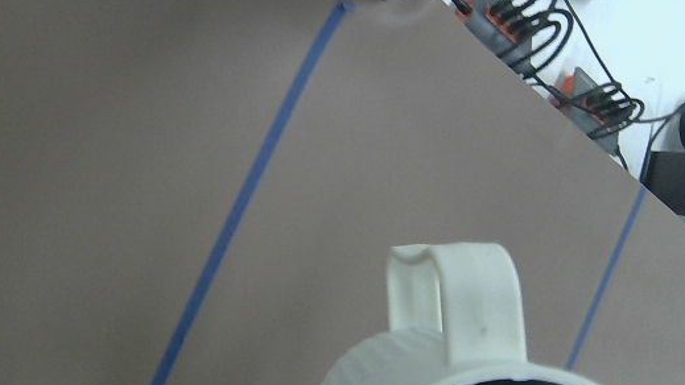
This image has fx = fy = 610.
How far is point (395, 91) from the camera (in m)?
0.49
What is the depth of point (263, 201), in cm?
44.9
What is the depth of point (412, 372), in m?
0.14
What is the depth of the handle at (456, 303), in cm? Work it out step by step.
Real span ≈ 2.5 cm
Opposite edges: (454, 244), (458, 362)
Span in the image = √((458 − 454)² + (362 − 244)²) = 118 px
Depth = focal length × real span / span in the image = 610 × 2.5 / 118 = 12.9 cm
